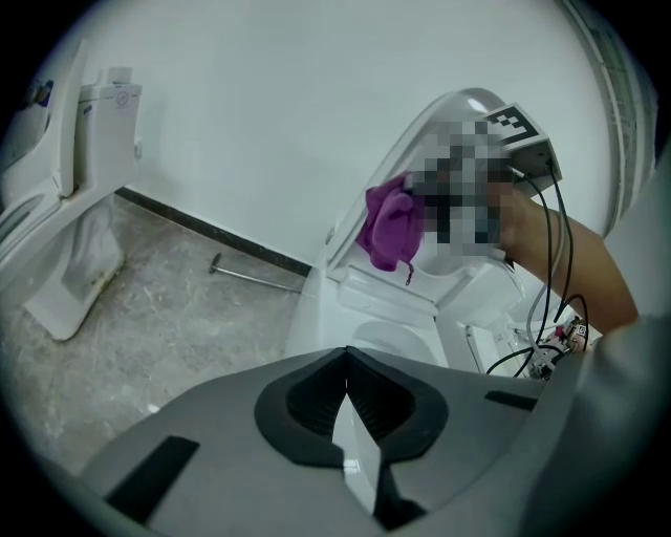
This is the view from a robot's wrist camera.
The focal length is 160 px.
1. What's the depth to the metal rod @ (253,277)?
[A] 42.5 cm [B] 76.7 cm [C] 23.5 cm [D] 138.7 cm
[B] 76.7 cm
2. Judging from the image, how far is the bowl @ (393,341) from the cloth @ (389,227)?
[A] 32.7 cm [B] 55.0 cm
[A] 32.7 cm
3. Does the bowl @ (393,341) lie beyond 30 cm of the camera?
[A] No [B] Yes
[B] Yes
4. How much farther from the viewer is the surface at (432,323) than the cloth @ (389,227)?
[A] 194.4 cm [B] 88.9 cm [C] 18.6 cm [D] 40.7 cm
[C] 18.6 cm
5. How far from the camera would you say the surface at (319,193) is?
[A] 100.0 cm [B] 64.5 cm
[B] 64.5 cm
